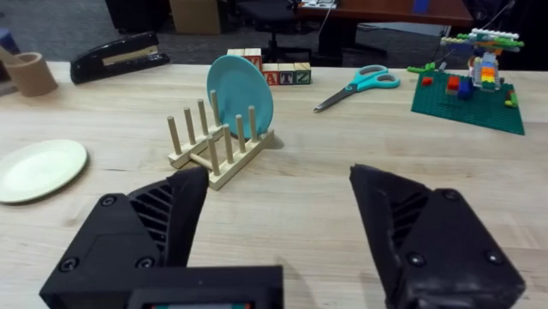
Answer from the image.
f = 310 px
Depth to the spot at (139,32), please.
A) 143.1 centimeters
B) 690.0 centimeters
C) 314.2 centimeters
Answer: C
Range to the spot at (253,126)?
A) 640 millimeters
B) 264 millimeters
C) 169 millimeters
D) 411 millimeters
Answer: D
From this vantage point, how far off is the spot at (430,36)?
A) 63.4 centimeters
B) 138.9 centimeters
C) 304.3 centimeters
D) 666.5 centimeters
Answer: C
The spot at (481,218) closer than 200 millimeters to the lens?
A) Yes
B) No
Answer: B
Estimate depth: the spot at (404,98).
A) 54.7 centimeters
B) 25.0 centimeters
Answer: A
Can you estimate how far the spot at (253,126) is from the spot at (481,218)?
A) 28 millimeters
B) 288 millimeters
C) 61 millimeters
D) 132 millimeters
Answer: B
